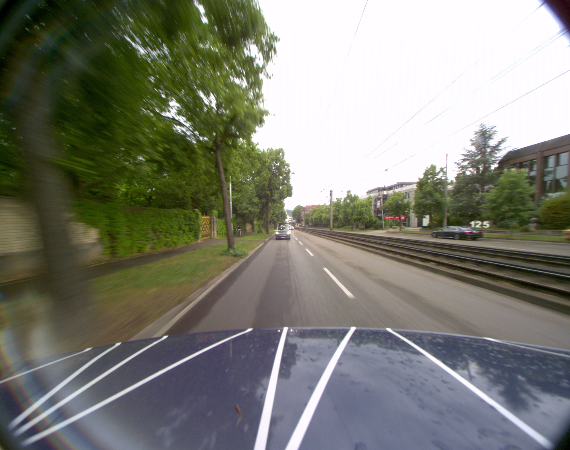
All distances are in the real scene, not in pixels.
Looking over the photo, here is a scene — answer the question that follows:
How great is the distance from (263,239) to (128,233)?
46.3 ft

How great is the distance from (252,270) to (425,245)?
13666 millimetres

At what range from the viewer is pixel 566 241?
50.5 feet

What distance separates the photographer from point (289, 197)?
29.6 metres

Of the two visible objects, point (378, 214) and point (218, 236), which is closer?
point (218, 236)

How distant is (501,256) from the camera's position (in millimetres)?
9685

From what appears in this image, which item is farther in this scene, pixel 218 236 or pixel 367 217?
pixel 367 217

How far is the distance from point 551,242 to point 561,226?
26.7ft

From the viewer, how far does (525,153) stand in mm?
28199

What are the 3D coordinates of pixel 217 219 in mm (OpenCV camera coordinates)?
(-7850, -870, 22950)

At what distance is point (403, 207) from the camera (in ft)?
124

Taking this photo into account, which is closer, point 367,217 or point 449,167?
point 449,167

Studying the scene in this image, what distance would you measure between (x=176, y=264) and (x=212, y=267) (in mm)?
2053

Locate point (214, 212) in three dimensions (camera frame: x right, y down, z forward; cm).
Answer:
(-767, -158, 2142)

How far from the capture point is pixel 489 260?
8.80 meters

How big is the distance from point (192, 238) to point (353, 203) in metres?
46.6

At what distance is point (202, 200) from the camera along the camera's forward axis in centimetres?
2132

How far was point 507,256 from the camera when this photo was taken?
9370mm

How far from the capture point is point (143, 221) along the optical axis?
10.7m

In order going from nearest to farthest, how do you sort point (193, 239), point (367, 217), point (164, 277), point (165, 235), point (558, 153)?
point (164, 277) < point (165, 235) < point (193, 239) < point (558, 153) < point (367, 217)

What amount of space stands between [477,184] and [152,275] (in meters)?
45.7

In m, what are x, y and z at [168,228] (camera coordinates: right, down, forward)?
(-7.65, 0.06, 13.06)

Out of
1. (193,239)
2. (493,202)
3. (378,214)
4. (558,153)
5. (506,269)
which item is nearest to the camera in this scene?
(506,269)
